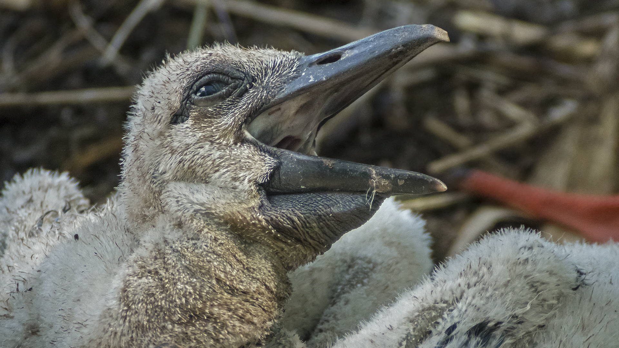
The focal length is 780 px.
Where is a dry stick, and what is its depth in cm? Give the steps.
Location: (504, 139)
Opposite edges: (430, 171), (575, 108)
Apparent size = sqrt((575 - 430)**2 + (171 - 108)**2) = 158 px
Real size ~ 7.0 cm
Distance = focal length * real size / apparent size = 780 * 7.0 / 158 = 34.6 cm
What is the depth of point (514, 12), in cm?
39.6
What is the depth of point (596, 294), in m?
0.16
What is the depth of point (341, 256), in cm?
19.6
